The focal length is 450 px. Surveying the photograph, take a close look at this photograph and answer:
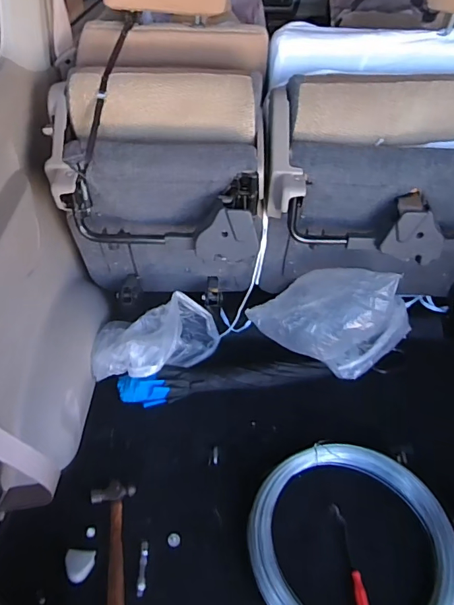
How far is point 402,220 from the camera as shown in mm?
970

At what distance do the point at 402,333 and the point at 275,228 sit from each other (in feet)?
1.609

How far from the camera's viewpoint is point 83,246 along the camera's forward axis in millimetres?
1233

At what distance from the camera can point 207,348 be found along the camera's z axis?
1.313 m

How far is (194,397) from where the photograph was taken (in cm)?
117.9

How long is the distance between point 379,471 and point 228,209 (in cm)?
69.8

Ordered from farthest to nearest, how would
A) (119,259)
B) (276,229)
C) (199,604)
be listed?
(119,259) > (276,229) > (199,604)

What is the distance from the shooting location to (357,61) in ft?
3.499

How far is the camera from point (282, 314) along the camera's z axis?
1186 millimetres

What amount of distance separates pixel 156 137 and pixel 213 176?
170 mm

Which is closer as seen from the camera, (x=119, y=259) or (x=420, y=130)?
(x=420, y=130)

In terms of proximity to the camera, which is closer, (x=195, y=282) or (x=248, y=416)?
(x=248, y=416)

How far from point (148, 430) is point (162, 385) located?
115 millimetres

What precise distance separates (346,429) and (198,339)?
48.5 cm

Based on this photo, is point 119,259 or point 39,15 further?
point 119,259

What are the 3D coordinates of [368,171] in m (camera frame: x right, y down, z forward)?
(0.308, -0.287, 0.972)

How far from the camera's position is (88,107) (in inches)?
38.51

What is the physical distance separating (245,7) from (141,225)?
49.40 inches

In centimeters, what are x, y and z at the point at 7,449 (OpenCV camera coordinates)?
(-35.6, 24.0, 72.5)

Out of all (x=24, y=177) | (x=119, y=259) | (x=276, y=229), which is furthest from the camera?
(x=119, y=259)

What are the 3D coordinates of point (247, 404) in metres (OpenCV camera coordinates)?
(0.053, 0.271, 1.178)

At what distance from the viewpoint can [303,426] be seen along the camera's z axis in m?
1.195

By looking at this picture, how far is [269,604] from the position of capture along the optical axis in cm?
85.9
